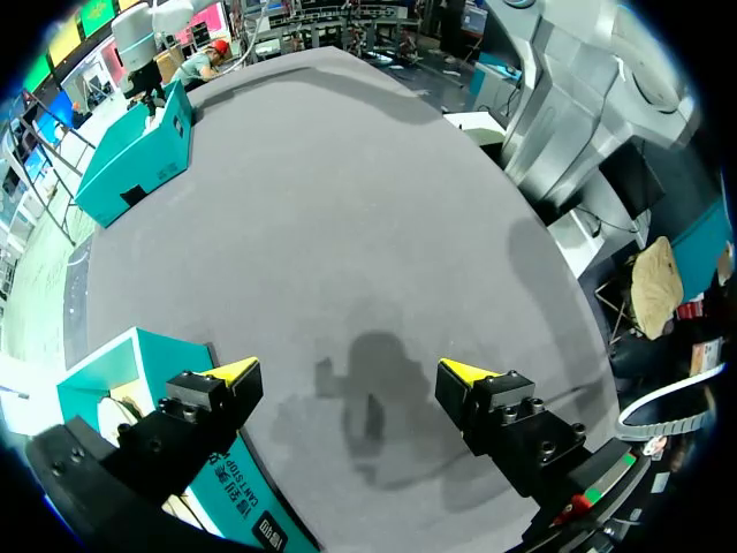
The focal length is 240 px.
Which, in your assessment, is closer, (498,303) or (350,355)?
(350,355)

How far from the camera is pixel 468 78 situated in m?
2.127

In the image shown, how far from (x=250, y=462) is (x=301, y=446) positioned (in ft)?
0.243

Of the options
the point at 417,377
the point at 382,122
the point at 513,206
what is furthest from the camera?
the point at 382,122

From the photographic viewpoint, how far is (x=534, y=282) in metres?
0.334

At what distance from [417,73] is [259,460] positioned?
327.3 centimetres

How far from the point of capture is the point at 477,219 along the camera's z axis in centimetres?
37.2

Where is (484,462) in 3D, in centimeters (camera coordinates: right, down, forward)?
(17.4, 26.3, 23.5)

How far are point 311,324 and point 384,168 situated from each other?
0.954 ft

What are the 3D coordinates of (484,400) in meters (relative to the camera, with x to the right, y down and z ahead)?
(0.042, 0.042, 0.067)

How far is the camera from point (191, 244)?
0.339 metres

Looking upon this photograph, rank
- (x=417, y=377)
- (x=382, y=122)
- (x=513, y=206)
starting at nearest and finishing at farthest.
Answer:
1. (x=417, y=377)
2. (x=513, y=206)
3. (x=382, y=122)

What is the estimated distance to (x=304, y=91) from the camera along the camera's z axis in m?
0.519

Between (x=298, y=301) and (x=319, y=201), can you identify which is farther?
(x=319, y=201)

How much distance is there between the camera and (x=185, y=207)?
14.45 inches

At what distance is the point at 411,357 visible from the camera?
0.292 m

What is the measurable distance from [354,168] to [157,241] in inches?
15.71

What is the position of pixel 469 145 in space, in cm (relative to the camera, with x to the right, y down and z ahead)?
(24.0, -28.8, 44.6)

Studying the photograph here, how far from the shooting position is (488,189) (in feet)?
1.314

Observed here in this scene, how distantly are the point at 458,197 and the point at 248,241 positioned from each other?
1.171 feet

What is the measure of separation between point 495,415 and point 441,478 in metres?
0.289

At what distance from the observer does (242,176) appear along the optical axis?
0.393m

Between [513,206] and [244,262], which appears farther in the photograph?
[513,206]
